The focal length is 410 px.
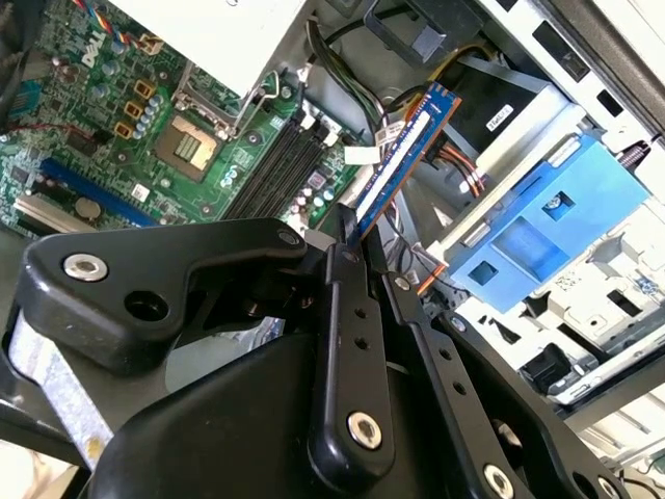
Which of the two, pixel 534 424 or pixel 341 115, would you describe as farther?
pixel 341 115

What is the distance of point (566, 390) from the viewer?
237mm

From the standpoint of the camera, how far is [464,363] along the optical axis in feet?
0.35

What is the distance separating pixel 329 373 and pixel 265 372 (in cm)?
1.2

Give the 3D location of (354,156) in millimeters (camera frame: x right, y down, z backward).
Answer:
(17, -65, -289)

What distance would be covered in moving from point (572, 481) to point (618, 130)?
14.5 centimetres

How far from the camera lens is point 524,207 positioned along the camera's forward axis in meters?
0.18

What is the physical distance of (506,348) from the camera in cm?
22.8

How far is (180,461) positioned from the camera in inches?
2.09

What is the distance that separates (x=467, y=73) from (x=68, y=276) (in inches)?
9.68

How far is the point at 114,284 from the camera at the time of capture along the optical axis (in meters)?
0.07

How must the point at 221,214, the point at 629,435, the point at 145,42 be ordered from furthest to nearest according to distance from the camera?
1. the point at 629,435
2. the point at 221,214
3. the point at 145,42

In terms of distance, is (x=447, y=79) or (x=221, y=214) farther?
(x=221, y=214)

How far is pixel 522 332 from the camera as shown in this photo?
0.22 m

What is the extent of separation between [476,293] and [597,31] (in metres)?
0.12

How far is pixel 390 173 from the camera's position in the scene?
5.51 inches

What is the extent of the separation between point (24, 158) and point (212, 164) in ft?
0.49

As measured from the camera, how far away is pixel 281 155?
317 millimetres

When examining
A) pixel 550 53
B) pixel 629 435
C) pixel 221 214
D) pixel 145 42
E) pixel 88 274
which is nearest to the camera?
pixel 88 274

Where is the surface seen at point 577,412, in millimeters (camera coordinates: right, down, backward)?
(144, 96, -238)

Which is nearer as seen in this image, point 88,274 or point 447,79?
point 88,274

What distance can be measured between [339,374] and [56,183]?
348 mm

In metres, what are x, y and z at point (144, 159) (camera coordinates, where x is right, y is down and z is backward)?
(-0.148, -0.071, -0.324)
